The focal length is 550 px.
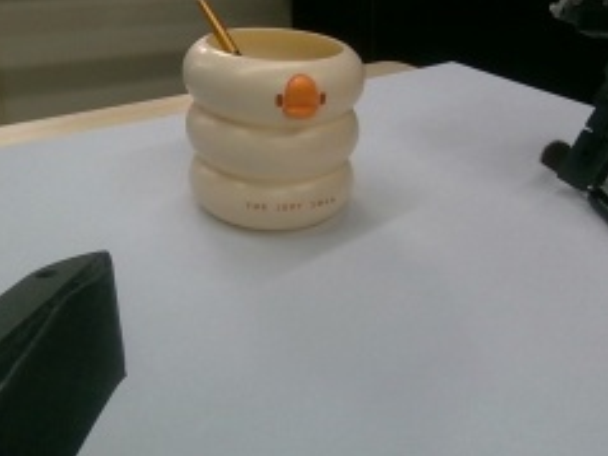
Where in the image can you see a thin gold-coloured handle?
(212, 19)

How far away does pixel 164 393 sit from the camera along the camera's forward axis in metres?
0.22

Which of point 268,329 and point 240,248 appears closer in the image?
point 268,329

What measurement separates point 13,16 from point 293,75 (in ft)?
4.50

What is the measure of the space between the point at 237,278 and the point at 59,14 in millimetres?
1406

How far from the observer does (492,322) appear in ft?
0.87

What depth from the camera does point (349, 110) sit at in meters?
0.32

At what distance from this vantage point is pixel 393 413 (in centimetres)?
21.4

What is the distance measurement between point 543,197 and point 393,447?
250 mm

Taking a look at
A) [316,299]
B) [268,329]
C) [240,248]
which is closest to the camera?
[268,329]

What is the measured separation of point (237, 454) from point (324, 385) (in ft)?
0.15

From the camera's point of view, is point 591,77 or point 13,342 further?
point 591,77

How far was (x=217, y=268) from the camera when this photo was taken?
0.29 metres

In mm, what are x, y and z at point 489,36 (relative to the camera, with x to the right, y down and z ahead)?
(408, -419, 1194)

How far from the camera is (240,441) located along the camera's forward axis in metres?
0.20

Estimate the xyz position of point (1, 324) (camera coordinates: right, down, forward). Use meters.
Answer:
(-0.036, 0.012, 0.067)

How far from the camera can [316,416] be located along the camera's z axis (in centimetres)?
21.1

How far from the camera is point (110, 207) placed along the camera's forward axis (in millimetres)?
339
